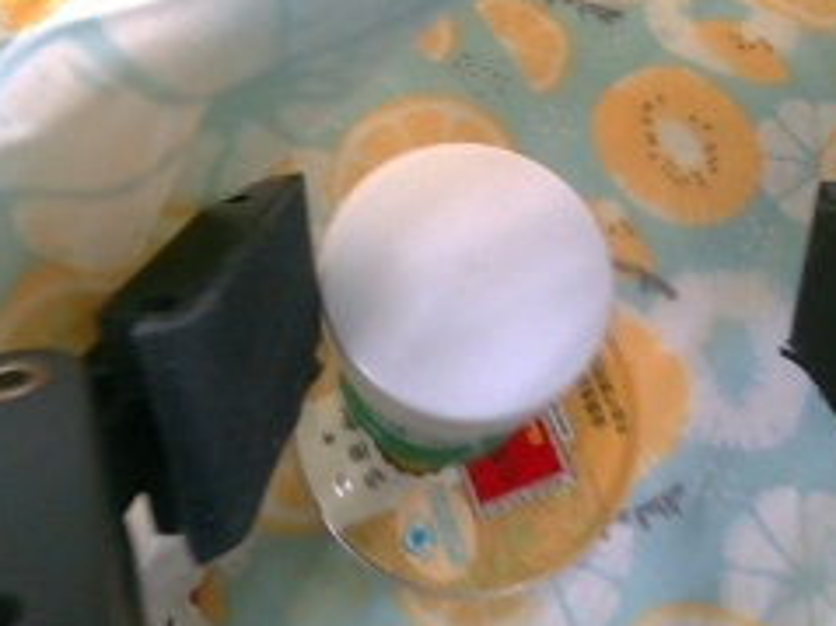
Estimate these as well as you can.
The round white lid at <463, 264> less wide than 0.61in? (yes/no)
No.
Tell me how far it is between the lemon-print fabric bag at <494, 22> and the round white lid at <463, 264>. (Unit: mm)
Straight line: 129mm.
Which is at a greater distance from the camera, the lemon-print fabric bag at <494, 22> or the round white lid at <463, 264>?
The lemon-print fabric bag is the more distant one.
